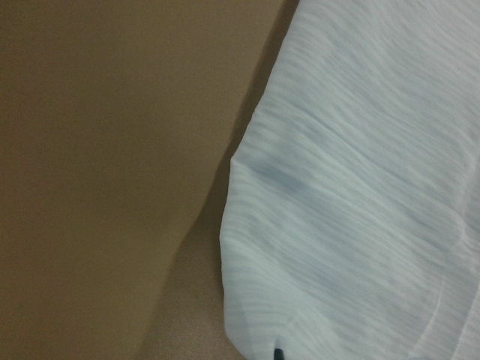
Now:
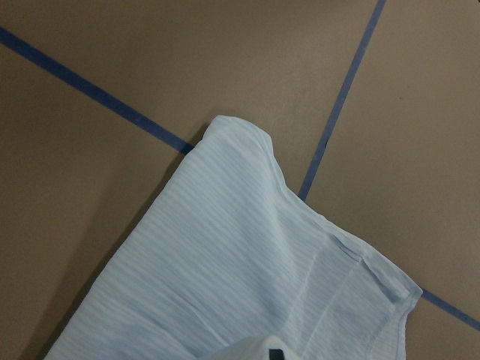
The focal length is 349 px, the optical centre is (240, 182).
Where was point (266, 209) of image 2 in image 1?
out of view
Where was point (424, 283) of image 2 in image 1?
out of view
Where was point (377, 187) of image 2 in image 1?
out of view
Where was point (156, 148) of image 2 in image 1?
out of view
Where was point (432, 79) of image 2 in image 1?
out of view
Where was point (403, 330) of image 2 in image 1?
out of view
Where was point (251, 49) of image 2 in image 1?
out of view
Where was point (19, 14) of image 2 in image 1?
out of view
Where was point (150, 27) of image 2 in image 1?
out of view
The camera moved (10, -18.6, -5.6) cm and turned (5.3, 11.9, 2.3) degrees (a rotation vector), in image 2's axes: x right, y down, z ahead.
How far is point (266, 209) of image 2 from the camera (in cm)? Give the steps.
In image 1: out of view, so can't triangulate
Estimated depth: about 31.4 cm
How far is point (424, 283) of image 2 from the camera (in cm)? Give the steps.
In image 1: out of view, so can't triangulate
Estimated depth: about 40.1 cm
